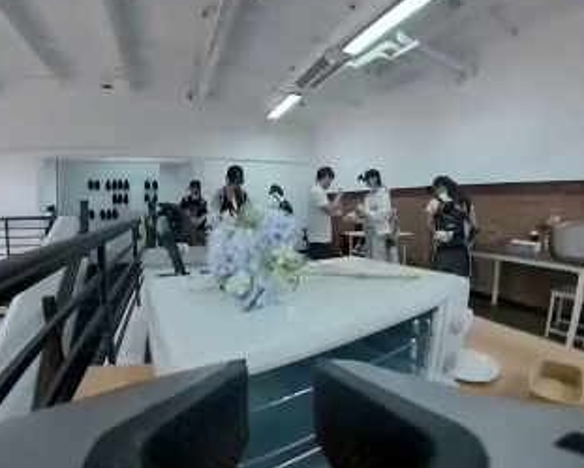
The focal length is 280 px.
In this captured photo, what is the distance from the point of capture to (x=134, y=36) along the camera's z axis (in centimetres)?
327.1

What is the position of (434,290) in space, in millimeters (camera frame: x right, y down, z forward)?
(195, 78, 364)

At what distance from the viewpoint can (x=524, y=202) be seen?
2664 mm

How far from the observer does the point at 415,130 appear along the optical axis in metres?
3.920

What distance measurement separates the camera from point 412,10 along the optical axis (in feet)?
6.465

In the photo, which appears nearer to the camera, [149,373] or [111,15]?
[149,373]

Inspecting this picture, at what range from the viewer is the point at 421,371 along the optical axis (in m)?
0.394

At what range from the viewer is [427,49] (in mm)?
2551

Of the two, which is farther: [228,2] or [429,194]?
[429,194]

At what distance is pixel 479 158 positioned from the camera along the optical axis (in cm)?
309.0

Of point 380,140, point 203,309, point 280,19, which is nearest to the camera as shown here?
point 203,309

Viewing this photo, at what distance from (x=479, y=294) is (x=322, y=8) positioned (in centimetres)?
408.8

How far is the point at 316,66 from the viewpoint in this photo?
126.45 inches

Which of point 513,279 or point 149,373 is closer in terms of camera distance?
point 149,373

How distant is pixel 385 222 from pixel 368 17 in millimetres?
2412

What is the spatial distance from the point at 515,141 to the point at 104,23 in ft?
16.904

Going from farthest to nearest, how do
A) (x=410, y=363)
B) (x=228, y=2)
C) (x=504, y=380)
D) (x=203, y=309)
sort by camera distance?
1. (x=228, y=2)
2. (x=504, y=380)
3. (x=410, y=363)
4. (x=203, y=309)

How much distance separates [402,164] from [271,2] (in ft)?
9.725

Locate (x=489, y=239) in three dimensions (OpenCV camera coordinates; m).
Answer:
(2.411, 0.089, 3.103)

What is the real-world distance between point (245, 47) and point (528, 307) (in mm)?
5119

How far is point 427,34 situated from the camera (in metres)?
2.777

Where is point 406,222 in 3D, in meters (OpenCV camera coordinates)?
(1.791, -0.166, 4.272)

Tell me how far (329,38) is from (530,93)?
2554 millimetres
